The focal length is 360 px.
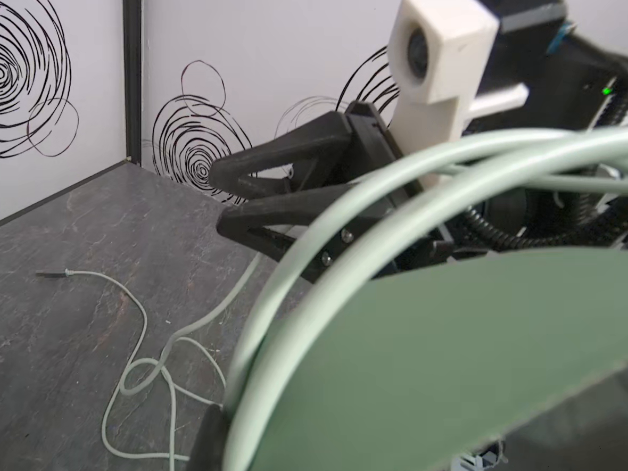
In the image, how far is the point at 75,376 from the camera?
41.8 cm

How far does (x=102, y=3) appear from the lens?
0.646 meters

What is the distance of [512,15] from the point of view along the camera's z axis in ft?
0.425

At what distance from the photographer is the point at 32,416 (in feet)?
1.206

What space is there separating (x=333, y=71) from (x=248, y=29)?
189 millimetres

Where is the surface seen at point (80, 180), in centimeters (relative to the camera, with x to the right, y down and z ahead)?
(-55.1, -12.1, 74.2)

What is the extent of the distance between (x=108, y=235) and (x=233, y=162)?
56.7 cm

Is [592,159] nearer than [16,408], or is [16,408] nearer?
[592,159]

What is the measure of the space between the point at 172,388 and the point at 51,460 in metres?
0.148

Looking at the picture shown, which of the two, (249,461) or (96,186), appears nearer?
(249,461)

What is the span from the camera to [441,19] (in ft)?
0.429

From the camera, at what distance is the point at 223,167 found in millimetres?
178

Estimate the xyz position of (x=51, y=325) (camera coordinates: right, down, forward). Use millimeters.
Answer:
(-378, 124, 454)

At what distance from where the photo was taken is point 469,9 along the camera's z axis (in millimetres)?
132

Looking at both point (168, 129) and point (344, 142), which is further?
point (168, 129)

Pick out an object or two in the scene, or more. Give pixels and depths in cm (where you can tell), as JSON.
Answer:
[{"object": "cable", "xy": [145, 321]}, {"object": "plug", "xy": [49, 273], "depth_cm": 51.5}]

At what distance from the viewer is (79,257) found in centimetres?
56.1

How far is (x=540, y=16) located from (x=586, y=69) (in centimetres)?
9.0
